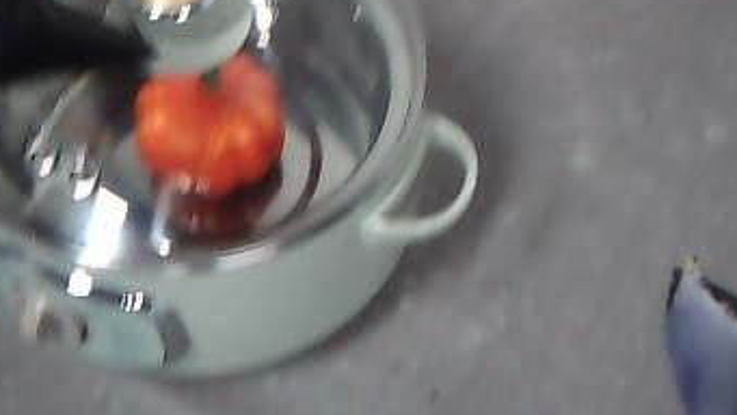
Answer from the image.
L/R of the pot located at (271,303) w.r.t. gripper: Left
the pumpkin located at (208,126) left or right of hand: Left
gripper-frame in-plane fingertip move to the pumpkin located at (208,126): 6.1 cm left; 11.7 cm down
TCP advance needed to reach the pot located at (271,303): 27.4 cm
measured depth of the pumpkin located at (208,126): 49.4 cm
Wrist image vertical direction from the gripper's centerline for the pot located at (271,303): Down
